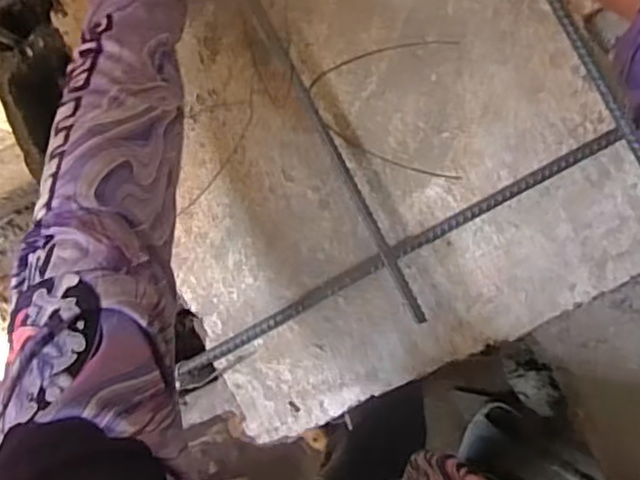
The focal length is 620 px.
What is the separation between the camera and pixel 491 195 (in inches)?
20.13

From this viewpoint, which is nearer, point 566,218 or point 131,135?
point 131,135

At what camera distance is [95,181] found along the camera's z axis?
356 millimetres

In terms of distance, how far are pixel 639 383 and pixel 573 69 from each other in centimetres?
25.4

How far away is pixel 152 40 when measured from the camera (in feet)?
1.445

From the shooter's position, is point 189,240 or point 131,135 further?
point 189,240

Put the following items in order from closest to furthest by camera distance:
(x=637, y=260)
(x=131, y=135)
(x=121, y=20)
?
(x=131, y=135) → (x=121, y=20) → (x=637, y=260)

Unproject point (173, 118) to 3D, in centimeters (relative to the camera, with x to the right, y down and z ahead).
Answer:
(-10.6, -8.8, 44.7)

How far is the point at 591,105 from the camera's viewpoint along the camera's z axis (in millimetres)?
511

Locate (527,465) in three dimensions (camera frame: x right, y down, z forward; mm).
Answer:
(414, 449, 1255)

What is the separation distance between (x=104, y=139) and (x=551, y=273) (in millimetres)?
354

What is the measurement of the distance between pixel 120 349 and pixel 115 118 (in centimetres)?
15.9

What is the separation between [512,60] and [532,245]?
15.0 centimetres

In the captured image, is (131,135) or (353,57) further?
(353,57)

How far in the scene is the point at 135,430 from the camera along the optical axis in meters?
0.280

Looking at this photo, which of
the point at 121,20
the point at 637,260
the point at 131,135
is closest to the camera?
the point at 131,135

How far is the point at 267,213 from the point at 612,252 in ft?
0.917

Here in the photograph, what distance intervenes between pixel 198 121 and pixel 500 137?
25.4 centimetres

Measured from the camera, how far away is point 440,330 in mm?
517

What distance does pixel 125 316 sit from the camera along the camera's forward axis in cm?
31.8

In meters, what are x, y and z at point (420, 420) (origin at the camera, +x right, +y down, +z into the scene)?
(0.172, 0.312, 1.077)

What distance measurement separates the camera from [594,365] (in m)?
0.508

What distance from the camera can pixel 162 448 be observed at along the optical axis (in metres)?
0.293
